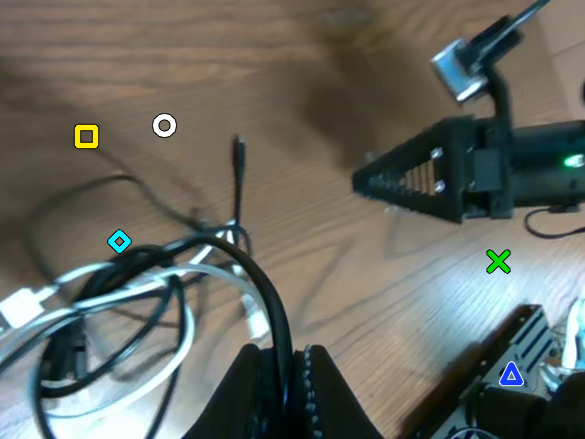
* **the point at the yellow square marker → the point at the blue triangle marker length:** 51.1cm
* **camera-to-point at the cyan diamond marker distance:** 28.8cm
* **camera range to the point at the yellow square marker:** 28.6cm
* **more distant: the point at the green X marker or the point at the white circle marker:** the point at the green X marker
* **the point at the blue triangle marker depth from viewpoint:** 48.5cm
